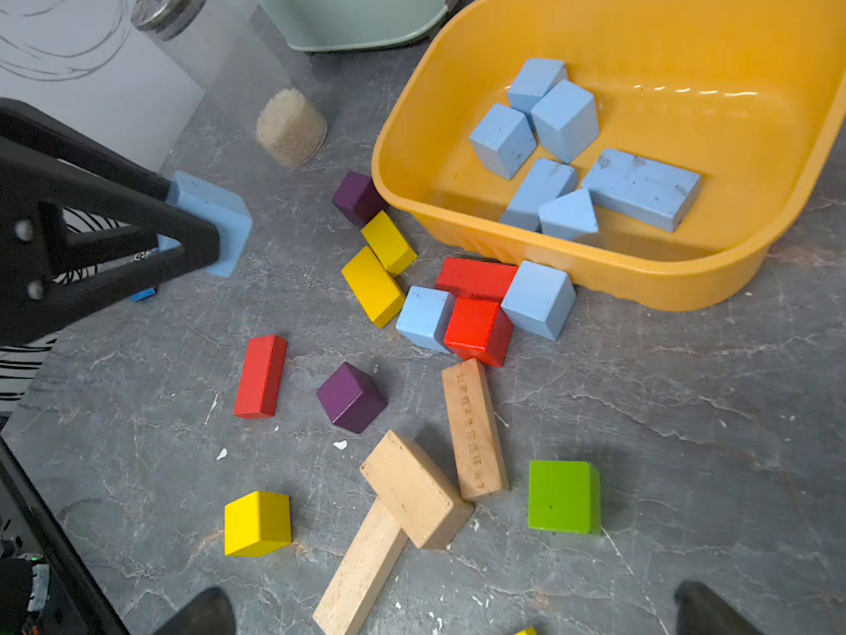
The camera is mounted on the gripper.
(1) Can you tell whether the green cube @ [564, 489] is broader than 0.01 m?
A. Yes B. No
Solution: A. Yes
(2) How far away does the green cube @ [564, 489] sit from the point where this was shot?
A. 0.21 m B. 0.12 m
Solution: A. 0.21 m
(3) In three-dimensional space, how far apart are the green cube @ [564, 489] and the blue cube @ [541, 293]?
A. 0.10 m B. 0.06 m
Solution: A. 0.10 m
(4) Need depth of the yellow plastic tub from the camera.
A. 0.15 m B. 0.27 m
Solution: B. 0.27 m
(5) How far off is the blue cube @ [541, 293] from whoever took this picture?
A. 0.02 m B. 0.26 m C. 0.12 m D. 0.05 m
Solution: B. 0.26 m
